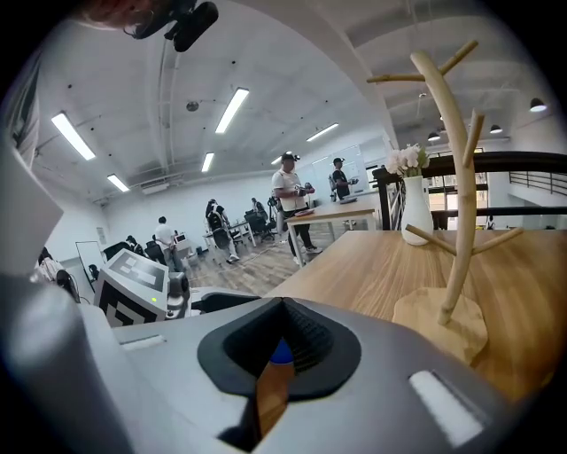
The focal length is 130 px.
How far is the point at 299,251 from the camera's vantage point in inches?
66.21

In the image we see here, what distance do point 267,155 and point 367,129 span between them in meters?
4.431

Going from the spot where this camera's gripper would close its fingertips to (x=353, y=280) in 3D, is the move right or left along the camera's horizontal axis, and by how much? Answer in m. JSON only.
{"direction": "right", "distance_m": 0.169}

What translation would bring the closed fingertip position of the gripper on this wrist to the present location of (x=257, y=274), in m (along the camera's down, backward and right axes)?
(0.680, -2.049, -0.436)

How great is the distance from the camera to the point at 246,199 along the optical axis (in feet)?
18.599

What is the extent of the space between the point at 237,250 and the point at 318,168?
439.6 centimetres

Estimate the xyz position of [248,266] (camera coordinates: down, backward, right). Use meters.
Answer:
(0.712, -2.559, -0.700)

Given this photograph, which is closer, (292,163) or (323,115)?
(292,163)

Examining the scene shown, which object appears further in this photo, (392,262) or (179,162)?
(179,162)

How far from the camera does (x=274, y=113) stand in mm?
3195

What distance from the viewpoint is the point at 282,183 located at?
182.9 centimetres

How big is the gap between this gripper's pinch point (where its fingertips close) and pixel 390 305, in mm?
222

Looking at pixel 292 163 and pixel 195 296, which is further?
pixel 292 163

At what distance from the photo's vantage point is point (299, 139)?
515.4cm

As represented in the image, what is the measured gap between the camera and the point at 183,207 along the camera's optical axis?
4307 millimetres

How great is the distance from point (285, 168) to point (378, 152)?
4.825m

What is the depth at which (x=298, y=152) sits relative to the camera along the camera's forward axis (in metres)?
5.453

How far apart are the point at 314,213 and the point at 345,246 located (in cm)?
104.9

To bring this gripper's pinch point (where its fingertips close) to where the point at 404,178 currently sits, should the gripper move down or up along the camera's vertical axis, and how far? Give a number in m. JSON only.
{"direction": "up", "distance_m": 0.205}

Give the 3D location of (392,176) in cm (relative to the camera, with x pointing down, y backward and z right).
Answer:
(-24.6, -49.1, 49.9)

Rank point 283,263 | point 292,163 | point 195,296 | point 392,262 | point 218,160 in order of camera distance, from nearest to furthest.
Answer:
point 195,296, point 392,262, point 292,163, point 283,263, point 218,160

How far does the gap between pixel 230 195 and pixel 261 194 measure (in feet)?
4.683

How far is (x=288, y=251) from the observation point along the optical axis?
274.1 cm

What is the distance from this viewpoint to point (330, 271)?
350 mm

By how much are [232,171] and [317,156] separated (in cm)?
359.1

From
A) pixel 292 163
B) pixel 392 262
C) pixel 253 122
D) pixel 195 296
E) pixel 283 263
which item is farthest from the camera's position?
pixel 253 122

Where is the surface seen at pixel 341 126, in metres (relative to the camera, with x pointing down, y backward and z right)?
(-3.781, -3.930, 2.089)
